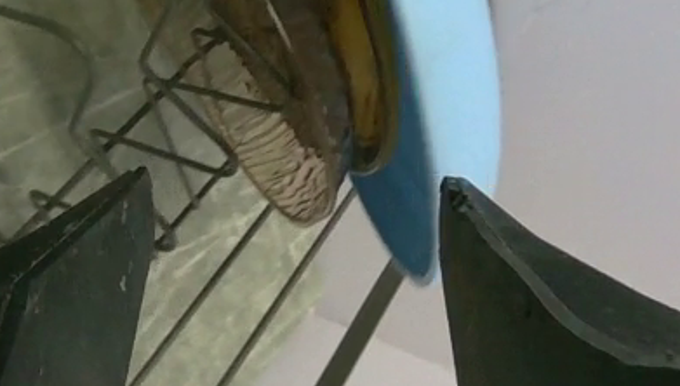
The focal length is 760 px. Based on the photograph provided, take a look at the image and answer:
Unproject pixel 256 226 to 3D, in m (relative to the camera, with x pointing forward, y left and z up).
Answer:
(0.420, 0.046, -0.018)

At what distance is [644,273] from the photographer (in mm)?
390

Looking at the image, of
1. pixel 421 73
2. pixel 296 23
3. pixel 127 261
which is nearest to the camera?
pixel 127 261

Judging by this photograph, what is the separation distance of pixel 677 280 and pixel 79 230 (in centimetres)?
33.9

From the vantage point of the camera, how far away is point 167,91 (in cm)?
31.8

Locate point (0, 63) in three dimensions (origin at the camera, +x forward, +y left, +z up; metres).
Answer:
(0.250, 0.115, 0.044)

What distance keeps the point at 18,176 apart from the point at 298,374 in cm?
28.6

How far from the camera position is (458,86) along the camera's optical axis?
0.523ft

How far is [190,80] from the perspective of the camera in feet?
1.074

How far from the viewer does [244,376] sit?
47.6 centimetres

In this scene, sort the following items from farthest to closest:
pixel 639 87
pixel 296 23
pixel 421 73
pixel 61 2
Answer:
pixel 639 87, pixel 61 2, pixel 296 23, pixel 421 73

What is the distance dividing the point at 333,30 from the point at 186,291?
0.237 m

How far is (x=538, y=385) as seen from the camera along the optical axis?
85 millimetres

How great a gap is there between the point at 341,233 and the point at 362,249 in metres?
0.017

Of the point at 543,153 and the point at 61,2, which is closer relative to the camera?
the point at 61,2

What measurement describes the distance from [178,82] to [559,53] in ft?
0.556

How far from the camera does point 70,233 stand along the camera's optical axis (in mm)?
110

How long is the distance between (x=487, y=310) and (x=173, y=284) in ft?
0.945

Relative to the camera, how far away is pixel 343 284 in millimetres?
520

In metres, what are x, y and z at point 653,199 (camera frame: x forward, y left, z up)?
(0.360, -0.147, -0.002)

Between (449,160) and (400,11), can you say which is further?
(449,160)

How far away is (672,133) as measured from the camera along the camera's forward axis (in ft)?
1.092

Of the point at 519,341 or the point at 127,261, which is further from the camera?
the point at 127,261
